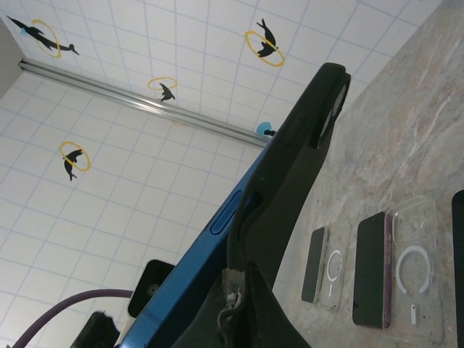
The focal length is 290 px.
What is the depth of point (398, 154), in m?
0.41
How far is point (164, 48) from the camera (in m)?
0.69
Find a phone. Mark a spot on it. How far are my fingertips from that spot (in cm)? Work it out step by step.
Where the fingertips would meet: pixel (240, 278), depth ≈ 9.5 cm
Phone: pixel (373, 266), depth ≈ 37.2 cm
Forward = object depth − fingertip depth = 37.2 − 9.5 = 27.7 cm
Right of the fingertips ≈ 18.0 cm
Down from the fingertips ≈ 8.7 cm
Total distance = √(forward² + right² + down²) = √(27.7² + 18.0² + 8.7²) = 34.2 cm
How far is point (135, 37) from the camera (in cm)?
68.5
